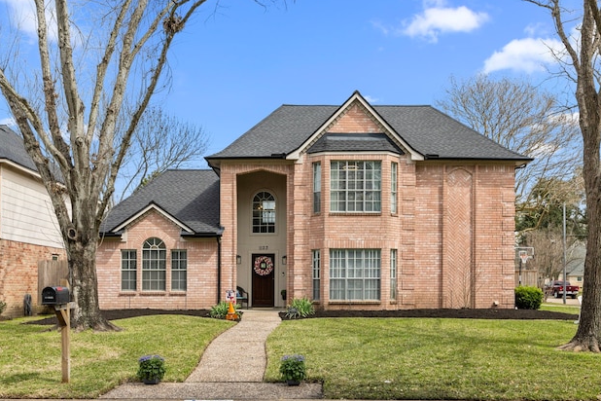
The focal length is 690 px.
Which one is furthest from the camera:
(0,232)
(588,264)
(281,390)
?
(0,232)

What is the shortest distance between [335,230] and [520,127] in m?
20.2

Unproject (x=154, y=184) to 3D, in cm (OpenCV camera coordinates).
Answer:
(-640, -70, 3018)

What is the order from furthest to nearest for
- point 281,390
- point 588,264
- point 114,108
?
point 114,108 > point 588,264 > point 281,390

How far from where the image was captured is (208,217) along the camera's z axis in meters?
27.2

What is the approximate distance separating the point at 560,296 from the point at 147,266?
40549 mm

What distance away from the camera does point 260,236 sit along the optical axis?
28287mm

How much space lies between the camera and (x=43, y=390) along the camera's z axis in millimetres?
10457

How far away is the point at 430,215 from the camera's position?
85.2 ft

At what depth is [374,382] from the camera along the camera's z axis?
1099 cm

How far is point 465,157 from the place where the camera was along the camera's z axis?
25.7 metres

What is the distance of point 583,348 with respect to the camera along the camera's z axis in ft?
47.7

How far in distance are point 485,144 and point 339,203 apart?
255 inches

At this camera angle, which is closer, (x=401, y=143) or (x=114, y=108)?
(x=114, y=108)

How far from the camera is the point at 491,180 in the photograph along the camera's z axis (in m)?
26.2

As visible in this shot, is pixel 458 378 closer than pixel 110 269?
Yes

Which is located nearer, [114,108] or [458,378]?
[458,378]

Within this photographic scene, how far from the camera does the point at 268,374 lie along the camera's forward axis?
39.4 ft

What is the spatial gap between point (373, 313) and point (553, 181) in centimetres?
2084

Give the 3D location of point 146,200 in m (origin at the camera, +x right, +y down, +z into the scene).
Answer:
(-6.47, -0.02, 28.95)

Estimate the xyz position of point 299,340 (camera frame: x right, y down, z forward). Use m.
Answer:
(-0.03, 3.24, 16.02)

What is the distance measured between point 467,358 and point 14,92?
12.1 metres

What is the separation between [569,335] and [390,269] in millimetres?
8385
